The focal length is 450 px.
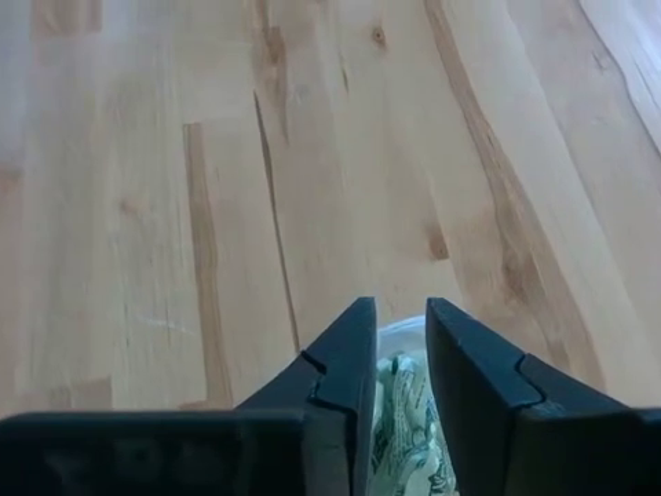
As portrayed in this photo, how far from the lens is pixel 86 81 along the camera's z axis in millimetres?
279

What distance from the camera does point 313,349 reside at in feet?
0.255

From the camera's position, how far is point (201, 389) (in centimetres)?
21.7

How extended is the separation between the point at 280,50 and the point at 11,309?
0.205 meters

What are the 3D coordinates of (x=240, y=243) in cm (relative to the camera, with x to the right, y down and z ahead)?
(-4.7, -0.3, 24.1)

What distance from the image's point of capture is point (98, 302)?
0.765ft

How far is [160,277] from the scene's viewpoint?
236 millimetres

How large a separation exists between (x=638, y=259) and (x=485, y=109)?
0.398ft

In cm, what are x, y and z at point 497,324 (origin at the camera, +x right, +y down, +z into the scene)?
(8.5, 3.9, 22.1)

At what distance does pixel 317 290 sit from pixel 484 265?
88 millimetres

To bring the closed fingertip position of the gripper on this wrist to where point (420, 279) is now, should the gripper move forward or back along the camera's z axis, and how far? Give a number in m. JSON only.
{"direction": "forward", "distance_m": 0.123}

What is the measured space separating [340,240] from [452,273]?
0.061 meters

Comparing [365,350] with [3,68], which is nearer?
[365,350]

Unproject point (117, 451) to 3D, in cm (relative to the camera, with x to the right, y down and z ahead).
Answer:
(-1.6, 1.6, 3.6)

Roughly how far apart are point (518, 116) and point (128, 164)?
228mm

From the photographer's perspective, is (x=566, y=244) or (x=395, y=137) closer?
(x=566, y=244)

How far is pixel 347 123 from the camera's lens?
26.4 cm

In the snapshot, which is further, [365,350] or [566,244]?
[566,244]

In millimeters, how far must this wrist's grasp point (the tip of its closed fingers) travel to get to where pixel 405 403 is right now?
71

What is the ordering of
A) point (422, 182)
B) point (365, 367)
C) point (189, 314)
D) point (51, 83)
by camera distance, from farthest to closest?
point (51, 83), point (422, 182), point (189, 314), point (365, 367)

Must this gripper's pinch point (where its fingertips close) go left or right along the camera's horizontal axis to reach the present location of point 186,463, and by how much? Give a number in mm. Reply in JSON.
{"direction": "left", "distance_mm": 31}

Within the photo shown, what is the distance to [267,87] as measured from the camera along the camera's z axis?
274 mm

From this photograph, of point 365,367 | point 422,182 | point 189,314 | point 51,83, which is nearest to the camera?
point 365,367

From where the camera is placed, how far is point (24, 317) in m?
0.232

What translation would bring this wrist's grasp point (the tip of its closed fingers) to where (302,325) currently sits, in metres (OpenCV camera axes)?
(-0.033, 0.021, 0.117)

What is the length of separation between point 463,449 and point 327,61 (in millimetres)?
253

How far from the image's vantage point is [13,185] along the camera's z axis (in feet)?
0.843
